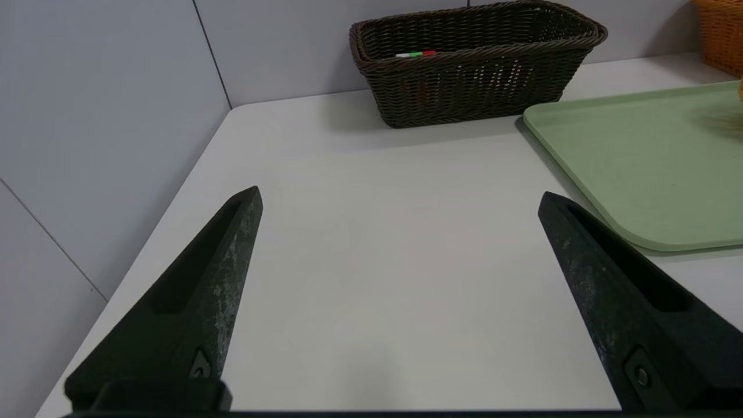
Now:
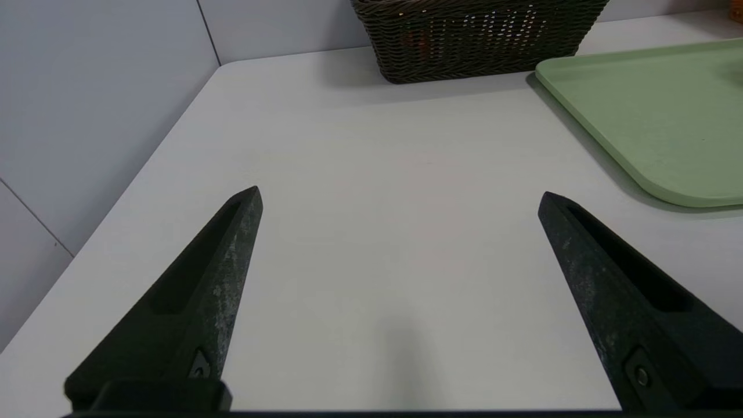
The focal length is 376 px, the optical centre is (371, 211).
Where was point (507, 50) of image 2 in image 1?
[497, 98]
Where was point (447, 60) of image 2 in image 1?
[441, 107]
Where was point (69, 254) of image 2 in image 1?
[104, 299]
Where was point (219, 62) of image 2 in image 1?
[230, 106]
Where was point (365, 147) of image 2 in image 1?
[368, 192]
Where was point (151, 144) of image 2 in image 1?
[170, 188]
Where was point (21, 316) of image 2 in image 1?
[62, 355]
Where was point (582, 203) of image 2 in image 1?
hidden
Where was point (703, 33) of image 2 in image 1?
[676, 77]
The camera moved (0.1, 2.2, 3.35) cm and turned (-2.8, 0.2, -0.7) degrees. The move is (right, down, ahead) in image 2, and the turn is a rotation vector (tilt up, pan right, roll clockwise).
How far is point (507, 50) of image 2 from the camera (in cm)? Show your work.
Match in image 1: (497, 98)
Lens distortion: small
Corrected for the turn = (497, 98) rotated by (2.8, -0.2, 0.7) degrees = (499, 79)
Parallax in y = 79 - 50 = 29 px
Pixels from centre = 79 - 211 = -132 px
Depth = (focal length × move down - pixels from centre × move ahead) / parallax = (376 × 2.2 - (-132) × 3.35) / 29 = (827.2 - (-442.2)) / 29 = 1269.4 / 29 = 43.8 cm
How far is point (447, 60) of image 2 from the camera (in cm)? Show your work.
Match in image 1: (441, 107)
Lens distortion: small
Corrected for the turn = (441, 107) rotated by (2.8, -0.2, 0.7) degrees = (442, 88)
Parallax in y = 88 - 60 = 28 px
Pixels from centre = 88 - 211 = -123 px
Depth = (focal length × move down - pixels from centre × move ahead) / parallax = (376 × 2.2 - (-123) × 3.35) / 28 = (827.2 - (-412.05)) / 28 = 1239.25 / 28 = 44.3 cm
